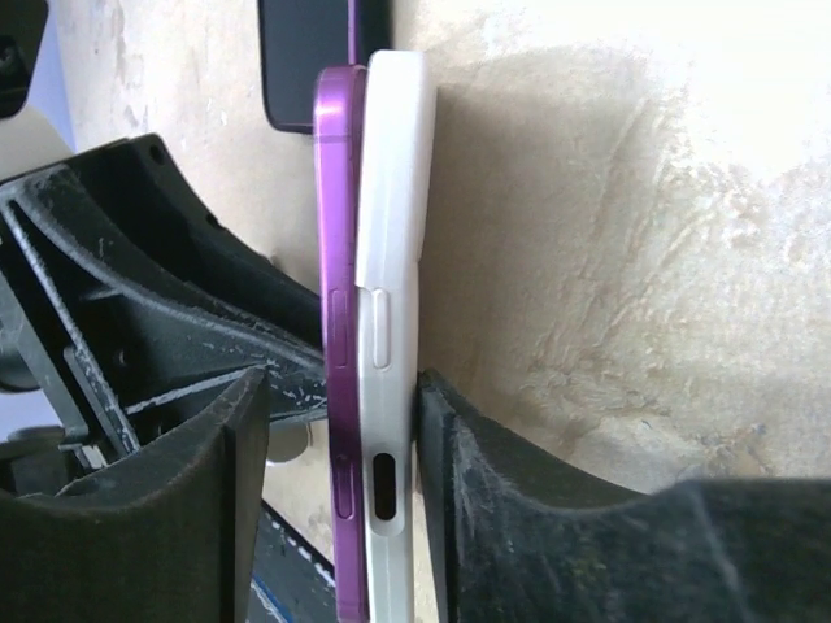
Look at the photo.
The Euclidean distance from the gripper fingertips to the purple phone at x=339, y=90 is 7.1 cm.
